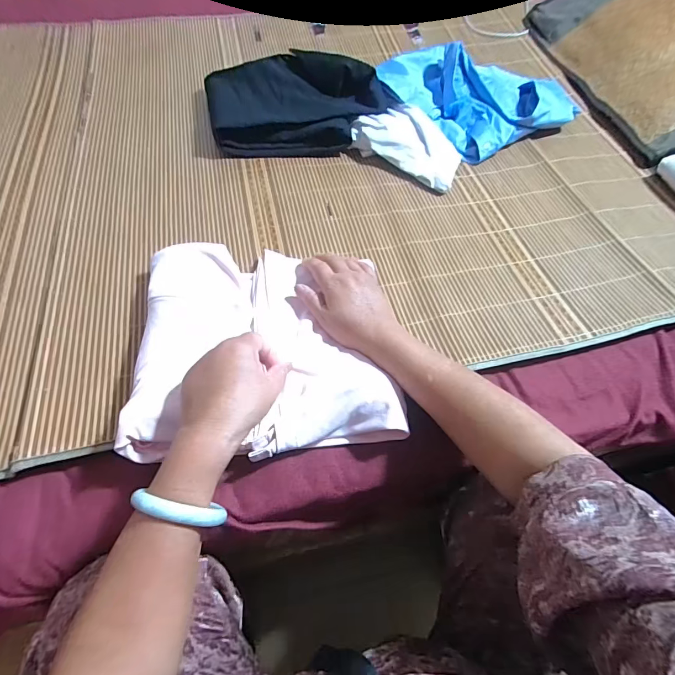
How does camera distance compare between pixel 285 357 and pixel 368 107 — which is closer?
pixel 285 357

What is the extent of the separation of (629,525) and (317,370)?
290 mm

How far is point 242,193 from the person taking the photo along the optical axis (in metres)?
0.640

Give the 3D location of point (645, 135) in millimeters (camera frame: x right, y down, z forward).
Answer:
(574, -377, 748)

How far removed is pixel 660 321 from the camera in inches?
20.20

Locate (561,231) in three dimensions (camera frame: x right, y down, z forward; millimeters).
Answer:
(350, -165, 627)

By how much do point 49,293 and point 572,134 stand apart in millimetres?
972

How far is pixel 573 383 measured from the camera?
494 mm

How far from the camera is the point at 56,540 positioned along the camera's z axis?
0.377 metres

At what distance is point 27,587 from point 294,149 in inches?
26.77

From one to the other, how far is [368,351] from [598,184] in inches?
22.31

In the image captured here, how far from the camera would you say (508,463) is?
34.7 centimetres

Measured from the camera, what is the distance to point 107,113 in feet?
2.432

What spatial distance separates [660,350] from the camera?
1.677 feet

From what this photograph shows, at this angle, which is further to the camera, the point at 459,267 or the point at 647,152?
the point at 647,152

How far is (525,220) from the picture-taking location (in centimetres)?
65.0

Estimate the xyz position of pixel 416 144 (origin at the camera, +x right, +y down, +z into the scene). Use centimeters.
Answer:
(13.7, -33.5, 69.8)

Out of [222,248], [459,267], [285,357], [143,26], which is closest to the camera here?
[285,357]

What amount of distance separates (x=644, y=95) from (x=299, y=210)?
0.719 m

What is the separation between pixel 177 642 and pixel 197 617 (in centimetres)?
7.9

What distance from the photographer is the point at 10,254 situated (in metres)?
0.543

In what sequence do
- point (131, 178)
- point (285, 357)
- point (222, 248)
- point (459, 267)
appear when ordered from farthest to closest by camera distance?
point (131, 178) → point (459, 267) → point (222, 248) → point (285, 357)

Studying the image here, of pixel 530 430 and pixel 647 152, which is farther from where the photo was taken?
pixel 647 152
